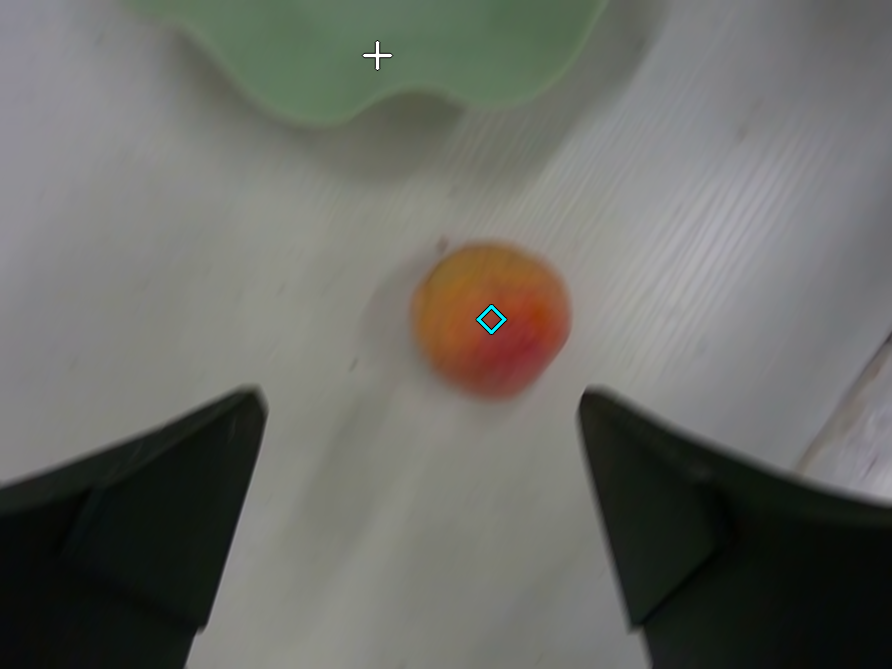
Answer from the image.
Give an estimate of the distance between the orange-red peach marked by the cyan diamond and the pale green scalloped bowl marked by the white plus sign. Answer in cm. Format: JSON {"answer_cm": 10.8}
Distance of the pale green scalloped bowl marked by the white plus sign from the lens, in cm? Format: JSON {"answer_cm": 20.2}
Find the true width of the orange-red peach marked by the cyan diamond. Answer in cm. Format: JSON {"answer_cm": 5.7}
